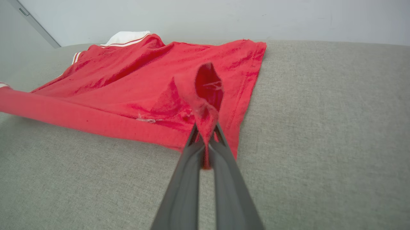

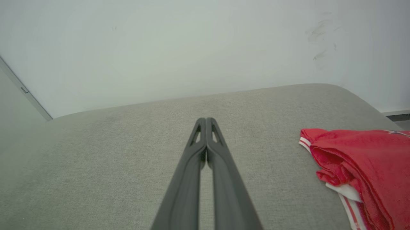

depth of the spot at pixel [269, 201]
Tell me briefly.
21.0 cm, roughly.

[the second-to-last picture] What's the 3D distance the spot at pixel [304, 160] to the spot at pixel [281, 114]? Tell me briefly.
I'd say 5.7 cm.

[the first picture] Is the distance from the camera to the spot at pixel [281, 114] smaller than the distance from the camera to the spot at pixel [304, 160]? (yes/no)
No

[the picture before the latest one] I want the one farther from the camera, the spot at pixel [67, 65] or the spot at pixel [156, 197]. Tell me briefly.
The farther one is the spot at pixel [67, 65].

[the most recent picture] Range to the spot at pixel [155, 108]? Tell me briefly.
It's 49.2 cm away.

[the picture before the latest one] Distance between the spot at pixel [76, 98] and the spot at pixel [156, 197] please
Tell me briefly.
About 21.9 cm, straight-line.

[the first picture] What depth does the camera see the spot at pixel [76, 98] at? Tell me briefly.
It's about 25.0 cm away.

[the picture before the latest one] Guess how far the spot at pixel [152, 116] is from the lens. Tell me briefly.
It's 19.8 cm away.

